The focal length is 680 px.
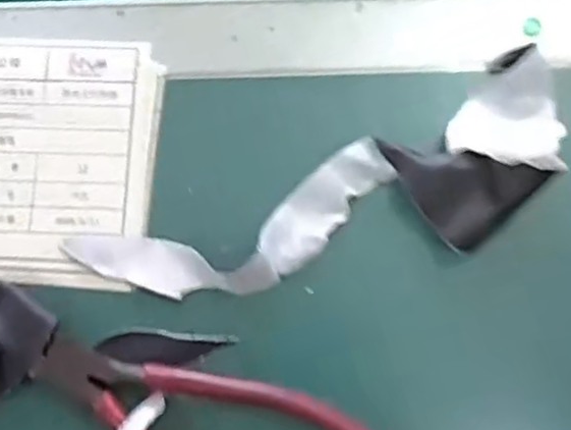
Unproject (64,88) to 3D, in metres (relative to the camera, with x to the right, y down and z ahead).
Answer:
(-0.100, -0.057, 0.308)

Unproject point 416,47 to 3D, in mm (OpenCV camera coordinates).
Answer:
(59, -76, 307)

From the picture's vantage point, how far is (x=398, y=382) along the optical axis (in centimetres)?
29.7

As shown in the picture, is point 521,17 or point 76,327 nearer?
point 76,327

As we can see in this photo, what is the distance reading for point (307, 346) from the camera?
0.944ft

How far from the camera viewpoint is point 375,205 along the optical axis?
29.6cm

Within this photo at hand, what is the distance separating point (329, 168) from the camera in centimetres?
29.4

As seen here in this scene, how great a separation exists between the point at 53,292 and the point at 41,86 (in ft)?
0.309

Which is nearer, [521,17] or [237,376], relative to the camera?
[237,376]

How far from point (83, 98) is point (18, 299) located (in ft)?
0.302

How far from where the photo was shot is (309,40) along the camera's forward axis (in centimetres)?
31.2

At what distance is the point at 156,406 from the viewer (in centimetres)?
27.3

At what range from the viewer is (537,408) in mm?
299

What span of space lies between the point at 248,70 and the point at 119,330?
0.127m

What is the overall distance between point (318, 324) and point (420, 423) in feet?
0.206

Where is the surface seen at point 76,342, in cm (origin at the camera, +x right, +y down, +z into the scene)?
(-8.5, 5.2, 27.9)

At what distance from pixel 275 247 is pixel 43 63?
136 mm

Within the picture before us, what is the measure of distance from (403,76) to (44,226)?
6.71 inches

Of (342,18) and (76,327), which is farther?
(342,18)

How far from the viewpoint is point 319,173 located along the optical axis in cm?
29.4

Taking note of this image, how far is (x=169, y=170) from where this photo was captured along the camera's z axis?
0.300m
